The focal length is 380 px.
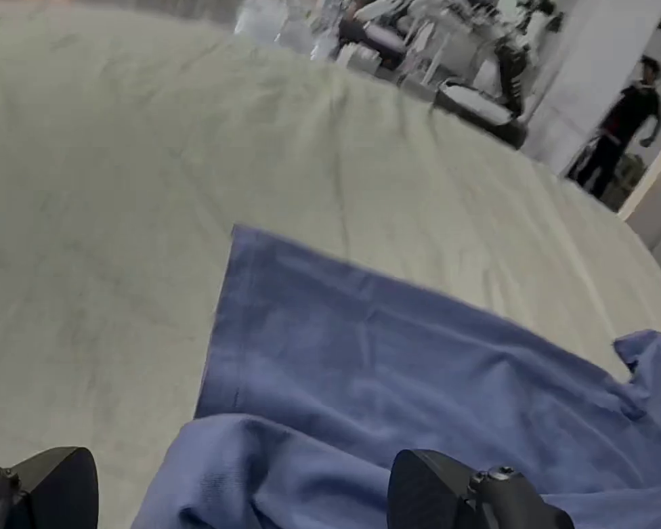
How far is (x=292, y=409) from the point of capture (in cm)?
18.0

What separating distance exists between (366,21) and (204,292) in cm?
393.0

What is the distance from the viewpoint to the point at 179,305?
19.5cm

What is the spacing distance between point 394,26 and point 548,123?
5.998 feet

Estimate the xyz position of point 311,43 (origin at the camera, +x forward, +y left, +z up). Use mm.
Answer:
(3492, 94, 2220)

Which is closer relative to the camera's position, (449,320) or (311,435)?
(311,435)

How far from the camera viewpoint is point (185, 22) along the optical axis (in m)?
0.661

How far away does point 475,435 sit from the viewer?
8.49 inches

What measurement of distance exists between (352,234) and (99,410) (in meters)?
0.224

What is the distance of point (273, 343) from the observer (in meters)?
0.201

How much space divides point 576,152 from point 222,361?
3.006 m

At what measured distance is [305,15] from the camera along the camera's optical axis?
4521 millimetres

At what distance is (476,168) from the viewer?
598 millimetres

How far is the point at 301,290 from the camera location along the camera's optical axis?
0.238 metres

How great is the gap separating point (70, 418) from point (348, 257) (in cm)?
21.1

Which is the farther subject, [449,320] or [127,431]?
[449,320]

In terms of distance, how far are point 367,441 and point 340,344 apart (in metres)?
0.059

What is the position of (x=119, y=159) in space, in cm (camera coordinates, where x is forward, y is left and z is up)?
(25.9, 15.9, 8.4)

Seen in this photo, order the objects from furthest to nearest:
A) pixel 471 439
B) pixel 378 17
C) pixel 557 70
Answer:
pixel 378 17, pixel 557 70, pixel 471 439

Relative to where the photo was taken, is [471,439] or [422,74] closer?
[471,439]

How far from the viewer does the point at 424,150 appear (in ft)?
1.790

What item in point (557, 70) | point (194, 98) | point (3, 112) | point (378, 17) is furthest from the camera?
point (378, 17)

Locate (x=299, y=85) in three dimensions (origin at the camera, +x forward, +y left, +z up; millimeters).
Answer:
(544, 38, 270)
